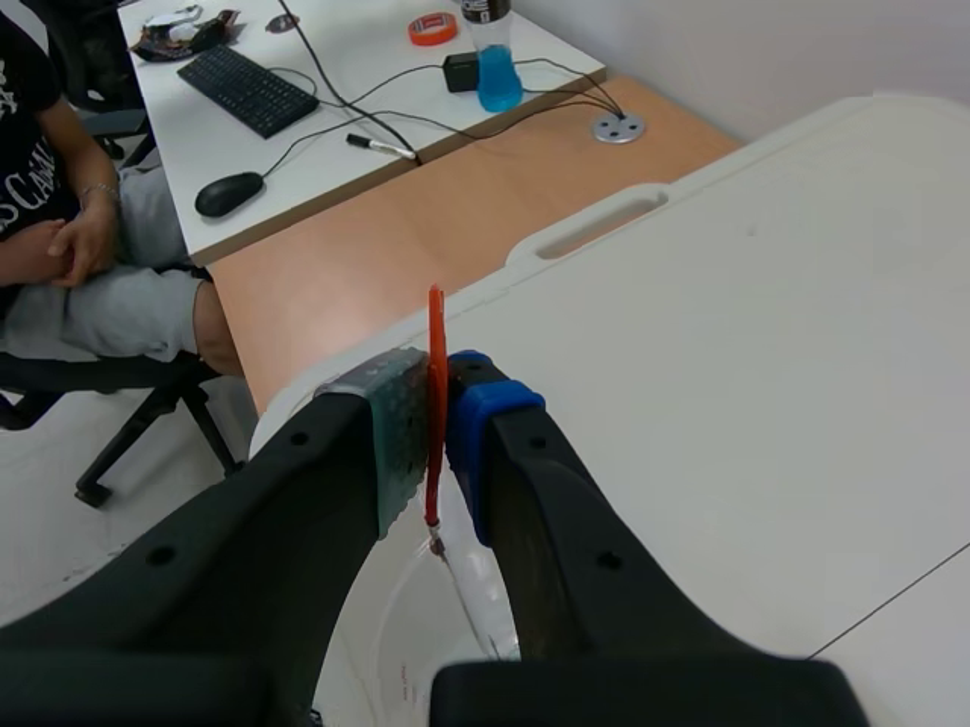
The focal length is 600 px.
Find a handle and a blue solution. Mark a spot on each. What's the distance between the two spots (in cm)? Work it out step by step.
Handle: pixel (628, 205), depth ≈ 42.7 cm
Blue solution: pixel (500, 84), depth ≈ 89.4 cm
Offset in the image plane ≈ 31.9 cm
Depth offset = 89.4 - 42.7 = 46.7 cm
Straight-line distance = sqrt(offset in the image plane^2 + depth offset^2) = sqrt(31.9^2 + 46.7^2) = 56.6 cm
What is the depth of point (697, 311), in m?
0.349
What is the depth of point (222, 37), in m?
1.257
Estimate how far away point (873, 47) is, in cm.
57.0
